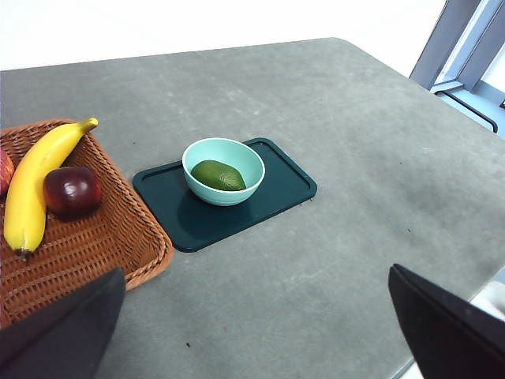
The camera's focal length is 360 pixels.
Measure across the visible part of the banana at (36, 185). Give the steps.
Physical size: about 17.2 cm
Endpoints: (8, 245), (67, 124)
Size in the image = sqrt((67 - 8)^2 + (245 - 124)^2) = 135 px
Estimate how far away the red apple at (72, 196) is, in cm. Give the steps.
Physical size: about 6.3 cm
Endpoints: (70, 166), (75, 218)
Size in the image = sqrt((75 - 70)^2 + (218 - 166)^2) = 52 px
Depth = focal length * physical size / size in the image = 360 * 6.3 / 52 = 43.6 cm
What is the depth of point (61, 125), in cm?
47.9
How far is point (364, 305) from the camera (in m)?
0.465
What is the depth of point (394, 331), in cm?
44.7
